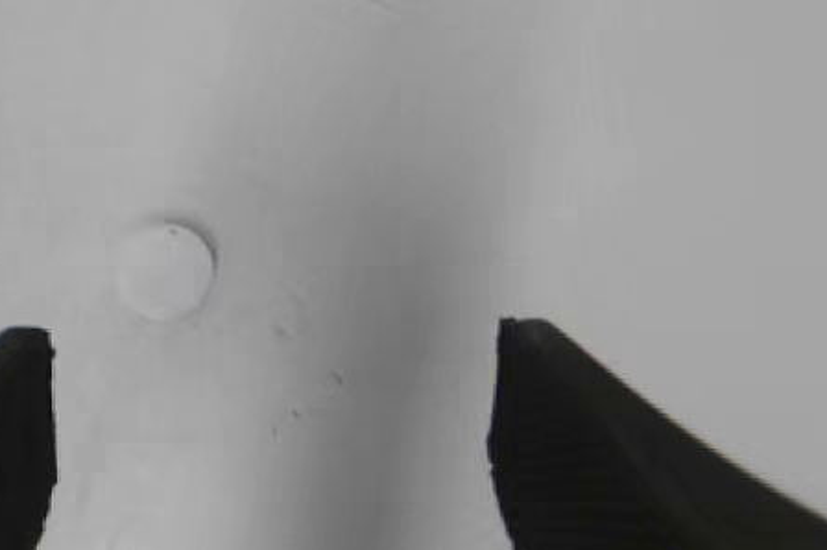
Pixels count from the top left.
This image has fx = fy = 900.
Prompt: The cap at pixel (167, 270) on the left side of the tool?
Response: yes

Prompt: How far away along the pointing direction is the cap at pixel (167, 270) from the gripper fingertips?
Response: ~219mm

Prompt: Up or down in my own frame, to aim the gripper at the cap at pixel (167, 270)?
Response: down

